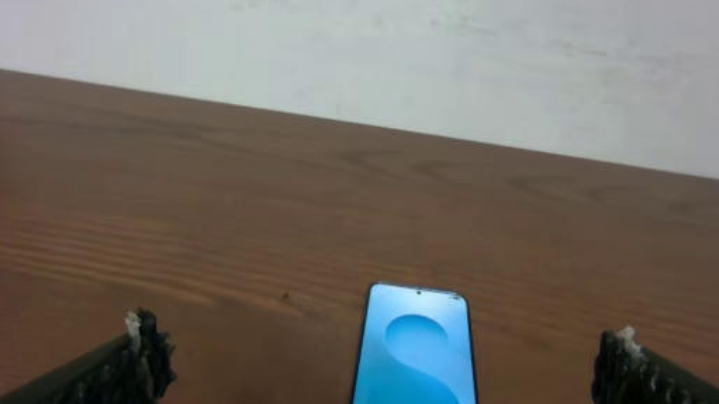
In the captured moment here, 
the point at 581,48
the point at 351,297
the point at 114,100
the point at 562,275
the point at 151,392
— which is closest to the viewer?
the point at 151,392

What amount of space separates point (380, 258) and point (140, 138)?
0.310 meters

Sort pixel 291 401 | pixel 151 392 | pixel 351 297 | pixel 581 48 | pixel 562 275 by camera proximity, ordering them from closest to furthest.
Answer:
pixel 151 392 < pixel 291 401 < pixel 351 297 < pixel 562 275 < pixel 581 48

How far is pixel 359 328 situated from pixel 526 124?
40.0 cm

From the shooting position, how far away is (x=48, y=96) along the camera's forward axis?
572 millimetres

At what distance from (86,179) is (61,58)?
269 millimetres

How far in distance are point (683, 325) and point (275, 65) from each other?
51.1cm

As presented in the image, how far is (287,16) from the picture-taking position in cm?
54.9

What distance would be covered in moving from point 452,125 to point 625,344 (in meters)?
0.535

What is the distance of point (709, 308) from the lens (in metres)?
0.370

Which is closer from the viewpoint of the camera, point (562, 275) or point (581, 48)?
point (562, 275)

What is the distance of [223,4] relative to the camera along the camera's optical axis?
0.550 m

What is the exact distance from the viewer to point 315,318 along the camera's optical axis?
320 millimetres

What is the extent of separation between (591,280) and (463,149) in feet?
0.807

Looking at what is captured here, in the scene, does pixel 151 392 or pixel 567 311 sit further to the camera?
pixel 567 311

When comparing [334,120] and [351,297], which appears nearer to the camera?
[351,297]

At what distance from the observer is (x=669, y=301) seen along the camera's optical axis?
37.3 cm

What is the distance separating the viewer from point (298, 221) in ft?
1.359

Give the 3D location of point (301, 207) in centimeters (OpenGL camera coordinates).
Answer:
(-5.3, -0.5, -43.2)

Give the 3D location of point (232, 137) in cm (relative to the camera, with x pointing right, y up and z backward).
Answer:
(-14.5, 7.4, -53.6)

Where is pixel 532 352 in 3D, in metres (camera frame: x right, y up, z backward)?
(0.121, -0.105, -0.312)

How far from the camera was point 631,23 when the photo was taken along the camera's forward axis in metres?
0.515

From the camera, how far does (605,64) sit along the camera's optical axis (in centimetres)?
54.1
